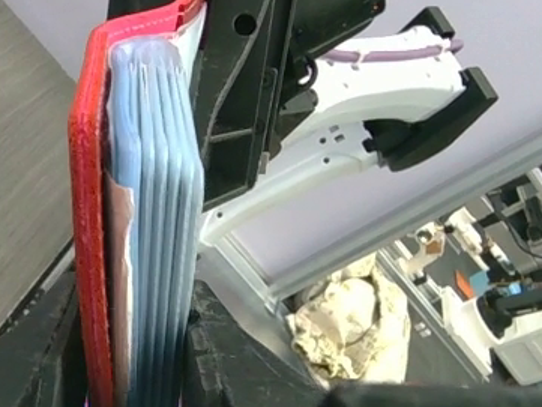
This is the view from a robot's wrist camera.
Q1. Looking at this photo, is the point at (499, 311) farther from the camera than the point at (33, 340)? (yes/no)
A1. Yes

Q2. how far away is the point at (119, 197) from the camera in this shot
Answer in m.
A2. 0.096 metres

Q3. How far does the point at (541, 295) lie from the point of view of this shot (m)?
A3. 1.469 metres

